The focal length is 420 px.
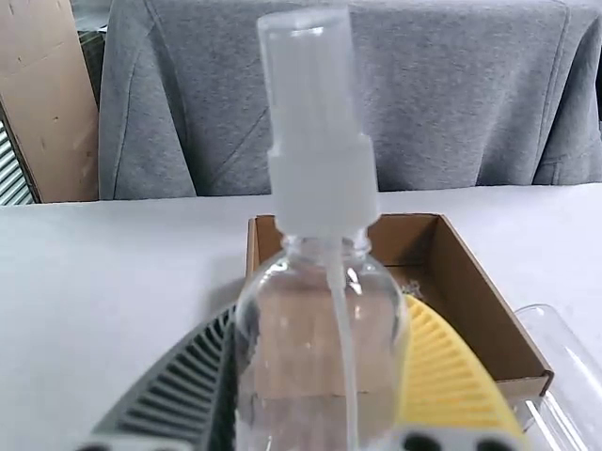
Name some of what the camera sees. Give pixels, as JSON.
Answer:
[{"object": "cardboard box", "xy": [452, 282]}]

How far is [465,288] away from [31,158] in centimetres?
94.8

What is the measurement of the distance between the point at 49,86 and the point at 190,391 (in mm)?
1111

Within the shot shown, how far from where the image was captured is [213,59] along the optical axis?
408 millimetres

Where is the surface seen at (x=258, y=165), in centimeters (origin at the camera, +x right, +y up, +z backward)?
(-4.8, 7.1, -47.3)

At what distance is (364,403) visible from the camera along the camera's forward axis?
100 mm

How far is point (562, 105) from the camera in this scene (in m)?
0.478

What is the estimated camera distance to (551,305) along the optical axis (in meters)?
0.351

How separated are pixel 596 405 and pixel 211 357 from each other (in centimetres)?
28.5

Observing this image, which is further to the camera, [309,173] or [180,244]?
[180,244]

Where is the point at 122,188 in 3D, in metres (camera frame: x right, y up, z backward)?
(-0.201, 0.047, -0.481)

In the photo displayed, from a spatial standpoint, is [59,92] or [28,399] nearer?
[28,399]

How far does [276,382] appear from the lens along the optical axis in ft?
0.340

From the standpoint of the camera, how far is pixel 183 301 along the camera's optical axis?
1.108 feet

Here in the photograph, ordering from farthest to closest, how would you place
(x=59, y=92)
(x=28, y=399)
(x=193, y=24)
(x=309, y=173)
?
1. (x=59, y=92)
2. (x=193, y=24)
3. (x=28, y=399)
4. (x=309, y=173)

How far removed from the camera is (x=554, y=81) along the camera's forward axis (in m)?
0.452

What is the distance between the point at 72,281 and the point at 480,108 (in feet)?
1.419

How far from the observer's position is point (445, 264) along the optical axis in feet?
1.170
